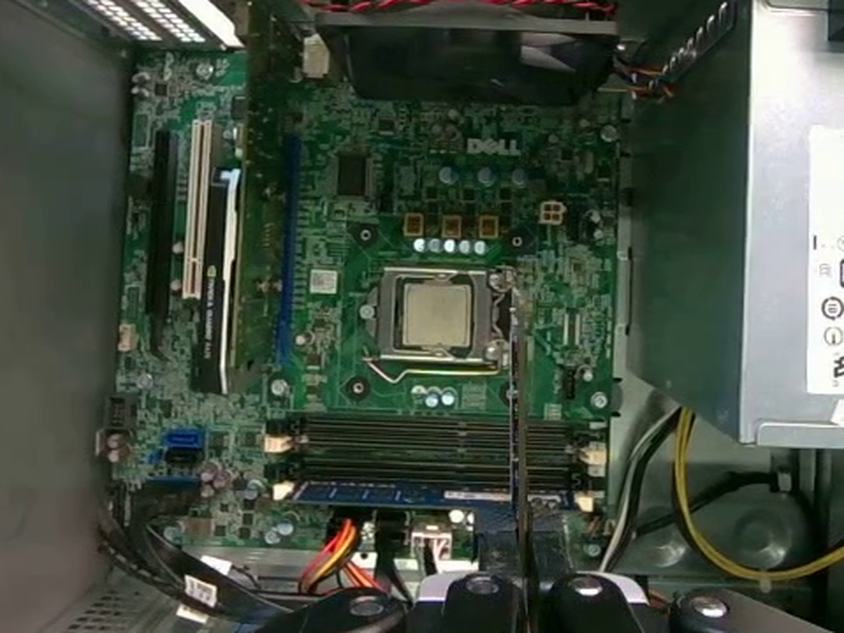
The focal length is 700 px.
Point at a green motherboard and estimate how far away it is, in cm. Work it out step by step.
Pixel: (319, 285)
Endpoints: (124, 273), (613, 311)
Span in the image = √((613 - 124)² + (311 - 273)²) = 490 px
True span ≈ 24.2 cm
Distance = focal length × true span / span in the image = 700 × 24.2 / 490 = 34.6 cm
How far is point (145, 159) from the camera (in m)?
0.344
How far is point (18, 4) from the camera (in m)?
0.265
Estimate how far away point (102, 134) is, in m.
0.324
